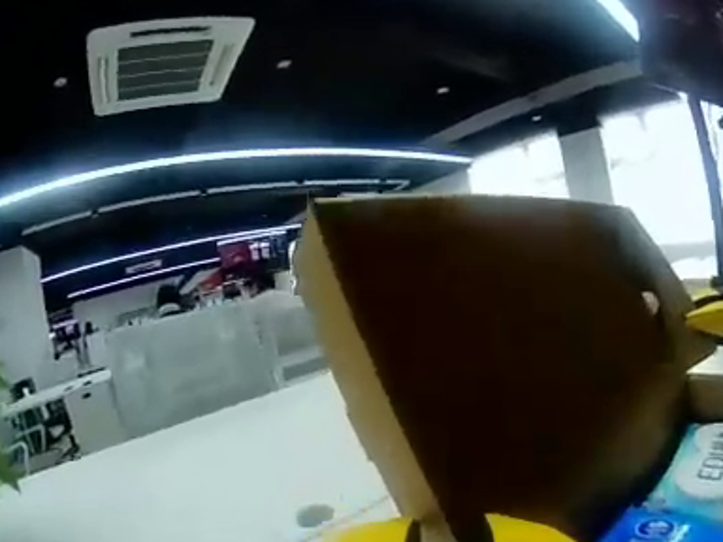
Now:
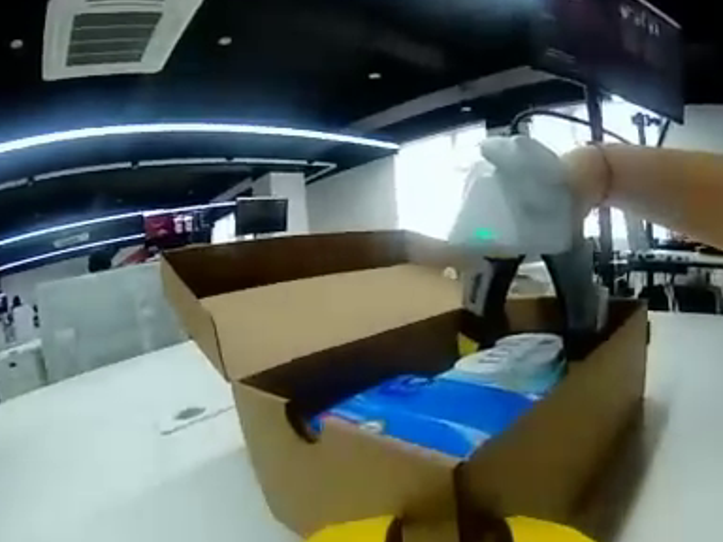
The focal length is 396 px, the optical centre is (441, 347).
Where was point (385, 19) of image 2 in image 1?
[445, 32]
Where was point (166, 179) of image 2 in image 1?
[237, 205]
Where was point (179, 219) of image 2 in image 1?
[255, 245]
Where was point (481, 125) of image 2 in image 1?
[552, 133]
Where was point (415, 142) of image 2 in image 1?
[487, 154]
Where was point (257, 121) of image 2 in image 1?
[325, 143]
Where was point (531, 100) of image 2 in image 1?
[602, 104]
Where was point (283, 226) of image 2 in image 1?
hidden
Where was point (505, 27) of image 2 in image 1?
[567, 31]
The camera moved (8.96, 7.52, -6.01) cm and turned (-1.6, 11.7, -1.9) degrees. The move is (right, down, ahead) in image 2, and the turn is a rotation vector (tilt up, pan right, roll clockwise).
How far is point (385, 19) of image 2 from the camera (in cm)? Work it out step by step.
In image 1: (445, 32)
Lens distortion: too large to triangulate
Estimated depth ≈ 227.5 cm
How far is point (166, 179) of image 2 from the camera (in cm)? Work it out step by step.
In image 1: (237, 205)
Lens distortion: too large to triangulate
Estimated depth ≈ 438.7 cm
